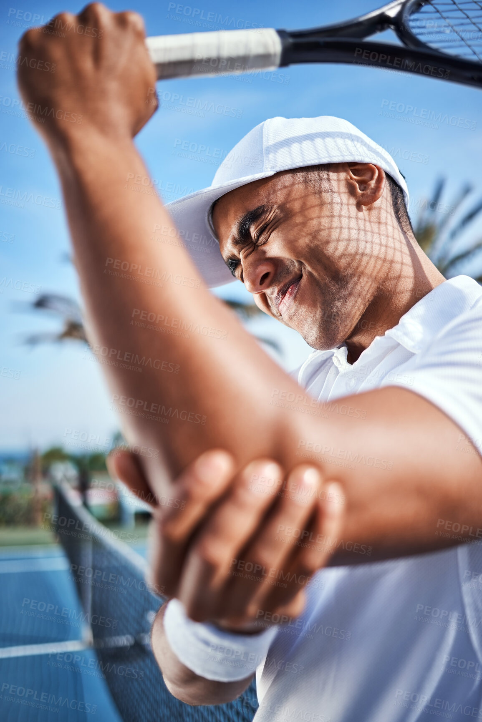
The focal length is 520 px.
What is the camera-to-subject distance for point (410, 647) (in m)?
0.92

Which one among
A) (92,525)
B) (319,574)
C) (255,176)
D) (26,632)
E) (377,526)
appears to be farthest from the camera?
(26,632)

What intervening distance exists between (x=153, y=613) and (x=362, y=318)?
4010mm

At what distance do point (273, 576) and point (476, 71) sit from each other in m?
1.41

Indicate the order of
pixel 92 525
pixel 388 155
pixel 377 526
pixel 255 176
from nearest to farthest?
pixel 377 526 → pixel 255 176 → pixel 388 155 → pixel 92 525

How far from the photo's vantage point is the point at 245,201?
1393 mm

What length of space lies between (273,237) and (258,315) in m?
8.47

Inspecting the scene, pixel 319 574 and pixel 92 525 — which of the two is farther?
pixel 92 525

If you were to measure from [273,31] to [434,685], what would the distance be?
129 cm

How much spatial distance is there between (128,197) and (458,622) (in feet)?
2.81

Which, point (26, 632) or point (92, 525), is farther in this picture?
point (26, 632)

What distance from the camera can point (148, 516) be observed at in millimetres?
12375

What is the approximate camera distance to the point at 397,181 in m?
1.59

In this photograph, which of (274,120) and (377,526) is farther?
(274,120)

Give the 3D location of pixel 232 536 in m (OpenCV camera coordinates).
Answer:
(-0.01, 0.15, 0.45)

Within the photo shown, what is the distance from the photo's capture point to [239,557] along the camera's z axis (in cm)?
48

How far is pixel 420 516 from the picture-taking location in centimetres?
53

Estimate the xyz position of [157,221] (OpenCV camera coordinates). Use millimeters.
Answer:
(-80, -134, 501)

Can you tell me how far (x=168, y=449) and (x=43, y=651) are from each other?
720 centimetres

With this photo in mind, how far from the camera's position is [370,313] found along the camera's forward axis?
4.50ft

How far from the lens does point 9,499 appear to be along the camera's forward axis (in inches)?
818

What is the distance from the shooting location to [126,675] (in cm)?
456

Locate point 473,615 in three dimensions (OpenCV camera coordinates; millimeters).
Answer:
(391, 428, 877)
